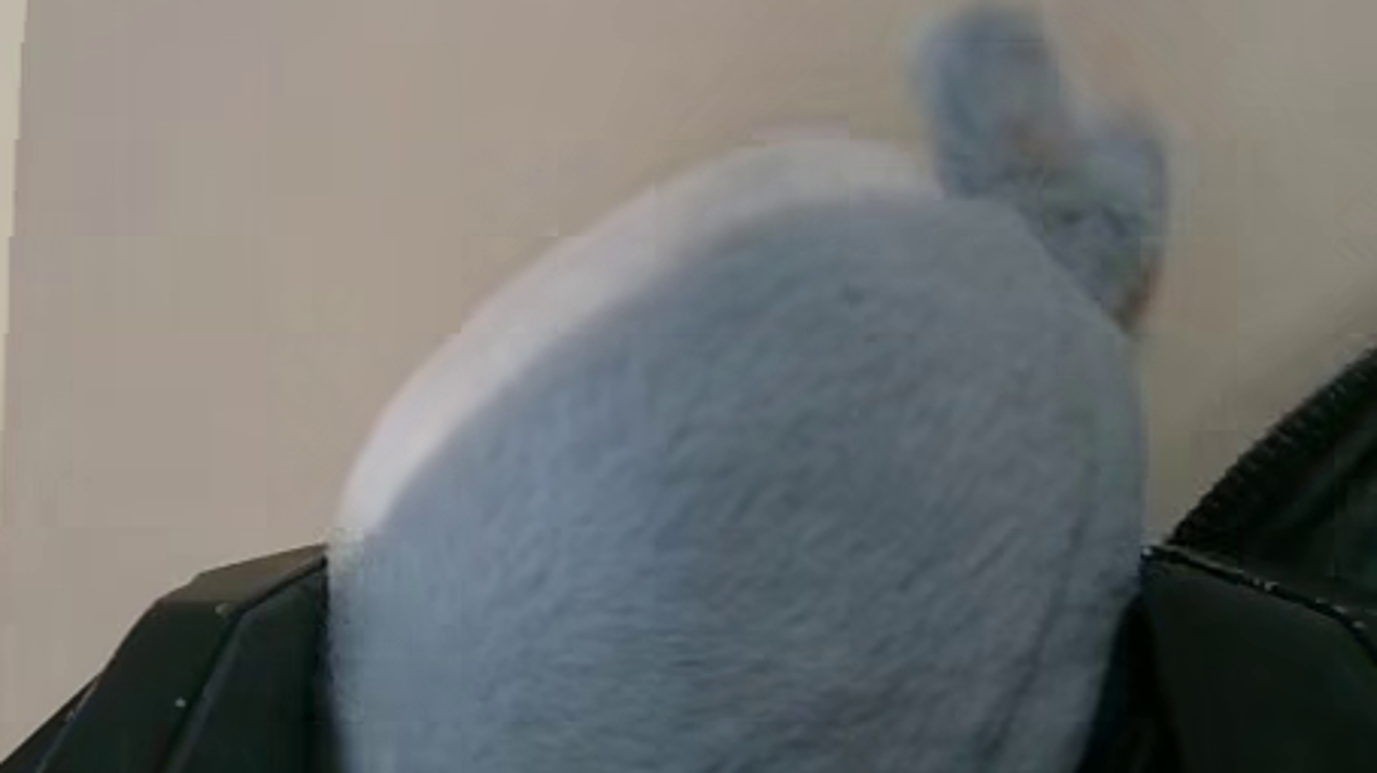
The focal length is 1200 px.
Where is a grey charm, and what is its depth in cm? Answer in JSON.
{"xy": [747, 635], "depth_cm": 8.1}
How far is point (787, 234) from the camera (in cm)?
8.7
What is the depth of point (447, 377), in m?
0.10
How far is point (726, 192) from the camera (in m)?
0.09
